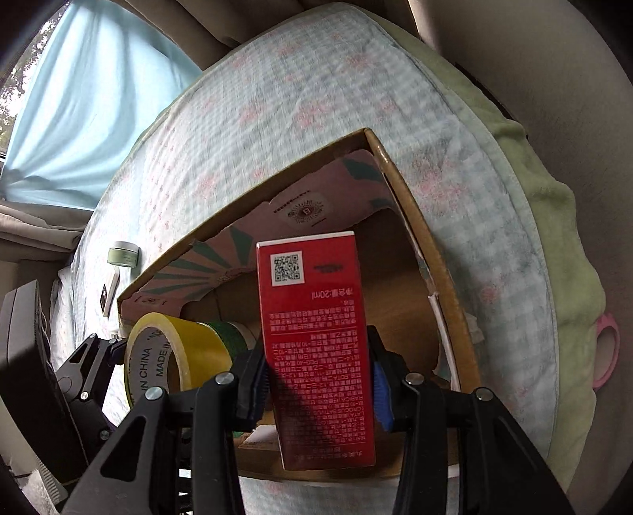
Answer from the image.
From the camera's view, compared with the tape roll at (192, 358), is the cardboard box at (403, 304) right or left?
Answer:
Right.
Could you check if the tape roll is to the left or right of the red carton at (311, 294) in this image?
Answer:
Left.
With respect to the camera, is the tape roll moved farther or closer when it's brought to the cardboard box at (403, 304)?
Answer:
Farther.
For grasp planning: is the width of the red carton at (311, 294) less than 2 centimetres? Yes or no?
Answer:
No.
Which is it for the red carton at (311, 294) to reach the cardboard box at (403, 304): farther from the camera, or closer to it?
Answer:
Farther.
